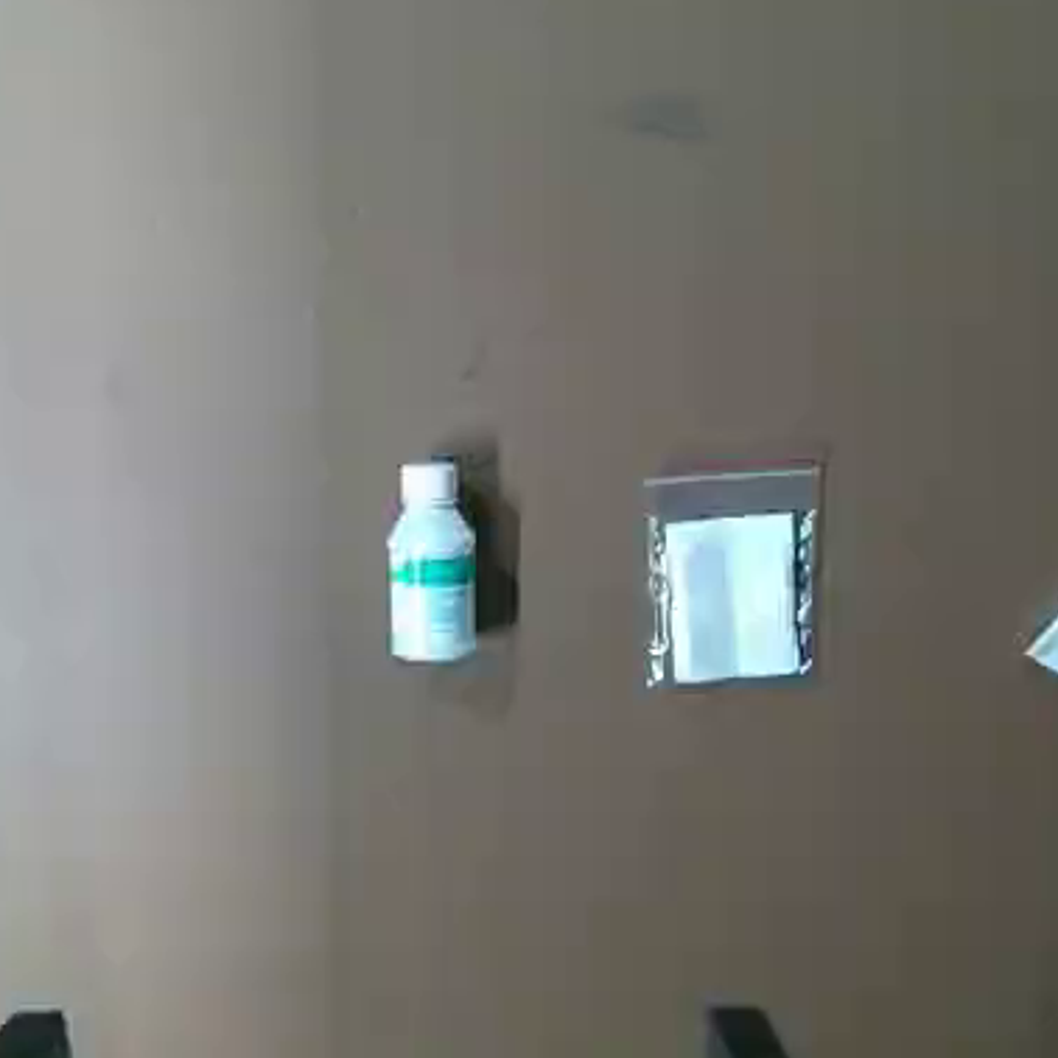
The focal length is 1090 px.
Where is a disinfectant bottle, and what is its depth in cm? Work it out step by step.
Pixel: (432, 541)
Endpoints: (432, 463), (432, 661)
Apparent size = 661 - 463 = 198 px
Actual size ≈ 10.2 cm
Distance = focal length × actual size / apparent size = 1090 × 10.2 / 198 = 56.2 cm
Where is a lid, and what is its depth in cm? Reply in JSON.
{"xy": [432, 480], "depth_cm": 55.3}
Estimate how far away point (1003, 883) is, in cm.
62.1
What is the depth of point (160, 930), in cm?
65.9
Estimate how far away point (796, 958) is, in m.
0.641
